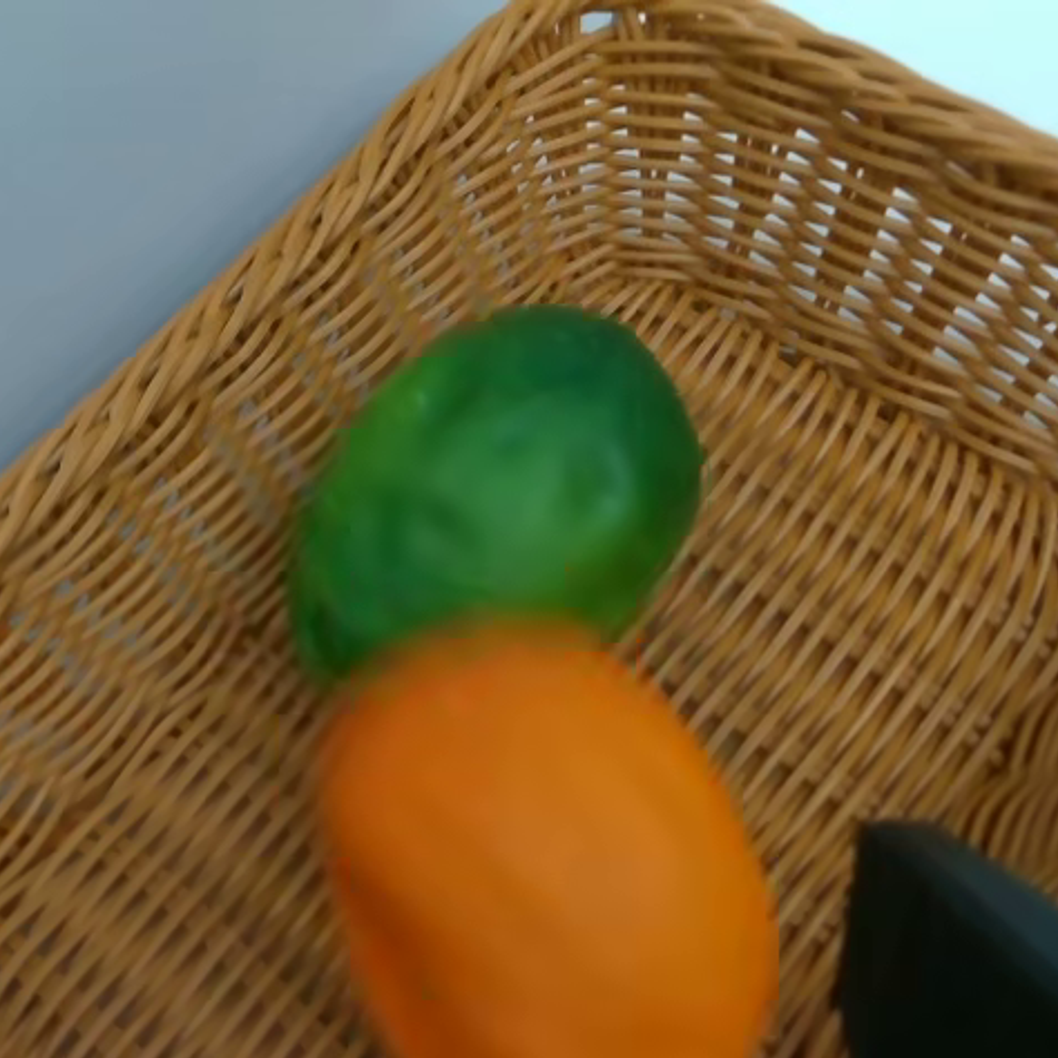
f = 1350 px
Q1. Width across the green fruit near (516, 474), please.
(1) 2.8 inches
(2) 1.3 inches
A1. 1

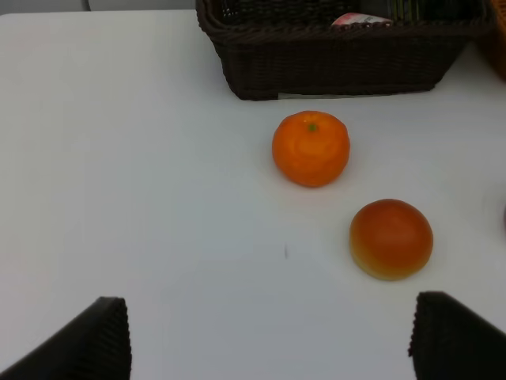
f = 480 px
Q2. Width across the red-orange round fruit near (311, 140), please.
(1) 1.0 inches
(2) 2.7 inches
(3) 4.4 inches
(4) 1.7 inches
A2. 2

